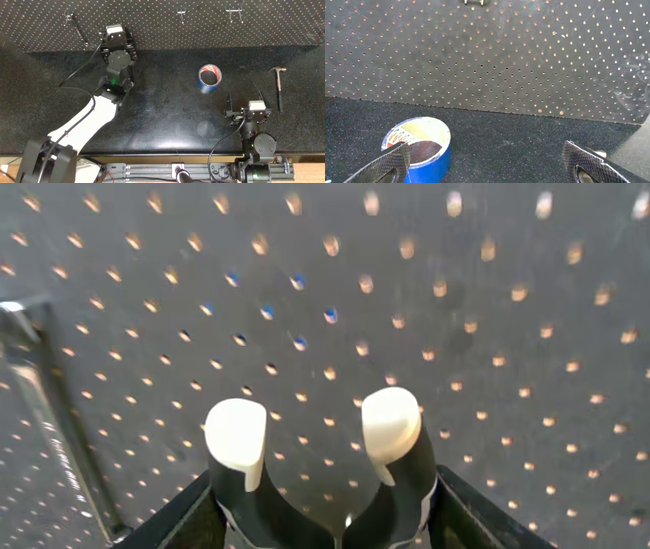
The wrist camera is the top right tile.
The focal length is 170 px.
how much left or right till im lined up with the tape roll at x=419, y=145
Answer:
left: 117 mm
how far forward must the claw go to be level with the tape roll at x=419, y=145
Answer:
130 mm
